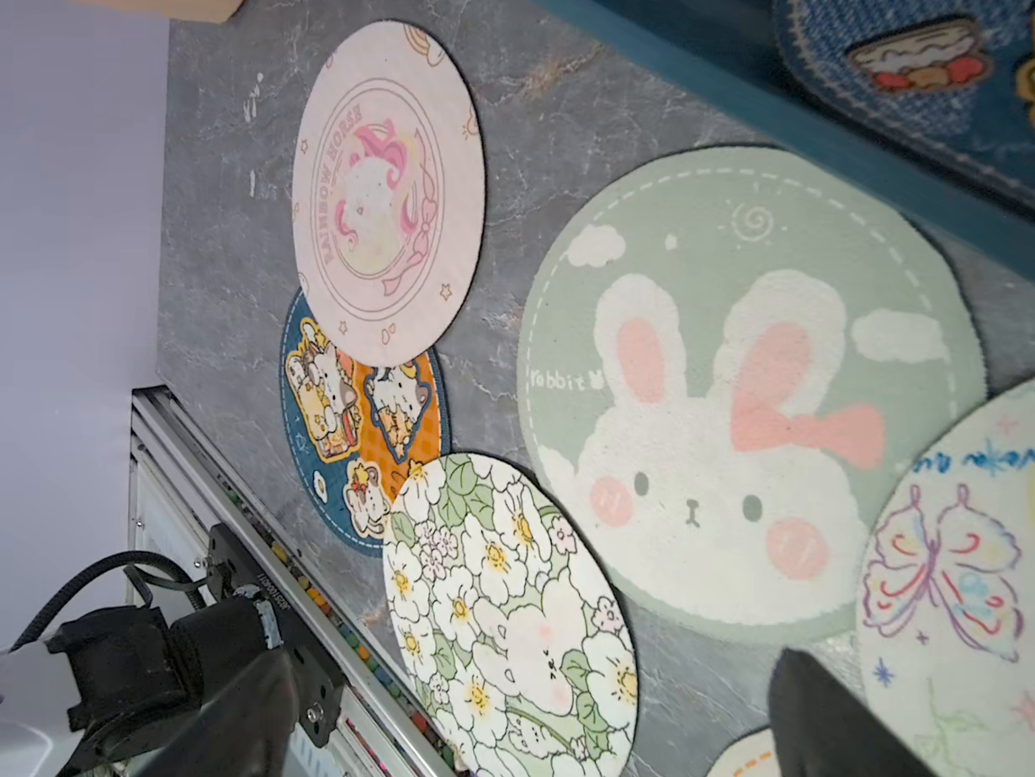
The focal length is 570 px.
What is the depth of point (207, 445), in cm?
51.2
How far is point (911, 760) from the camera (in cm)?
7.4
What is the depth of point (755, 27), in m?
0.185
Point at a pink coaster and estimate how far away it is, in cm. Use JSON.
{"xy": [387, 193], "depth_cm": 31.1}
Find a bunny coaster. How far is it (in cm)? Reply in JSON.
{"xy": [752, 361], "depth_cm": 20.3}
